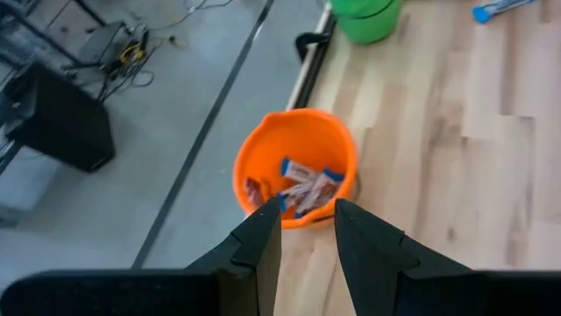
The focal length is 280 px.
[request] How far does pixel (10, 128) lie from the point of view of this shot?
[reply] 1.646 meters or so.
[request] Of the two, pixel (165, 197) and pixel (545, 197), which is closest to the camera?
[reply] pixel (545, 197)
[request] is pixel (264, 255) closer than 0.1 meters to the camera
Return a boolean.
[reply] True
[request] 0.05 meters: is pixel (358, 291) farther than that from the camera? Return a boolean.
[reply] True
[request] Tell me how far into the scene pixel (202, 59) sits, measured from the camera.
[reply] 2.249 meters or so.
